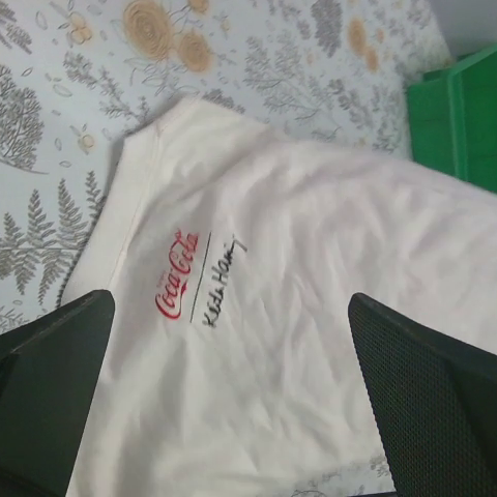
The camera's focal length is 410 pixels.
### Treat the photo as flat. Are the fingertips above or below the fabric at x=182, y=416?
above

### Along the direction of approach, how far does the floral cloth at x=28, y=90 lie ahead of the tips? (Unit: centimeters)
roughly 13.6 centimetres

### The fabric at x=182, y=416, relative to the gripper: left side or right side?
left

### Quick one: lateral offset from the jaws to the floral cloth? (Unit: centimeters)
left 11.5 centimetres

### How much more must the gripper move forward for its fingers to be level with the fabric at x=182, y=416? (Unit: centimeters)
roughly 0.6 centimetres

